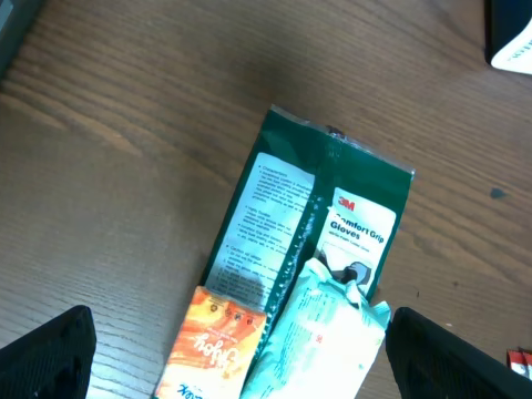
Query: Operator check: the orange tissue packet at pixel 215,347 left or right of TCP?
Result: Left
Query: What's the along-axis gap between the gripper tips and the pale green wipes packet at pixel 314,365?
Result: ~100 mm
Query: Please state the horizontal and vertical adjustment that aligns the gripper's axis with the pale green wipes packet at pixel 314,365.
Result: 52 mm to the right and 137 mm down
Query: What's the along-axis gap between the gripper tips and the orange tissue packet at pixel 215,347?
Result: ~96 mm
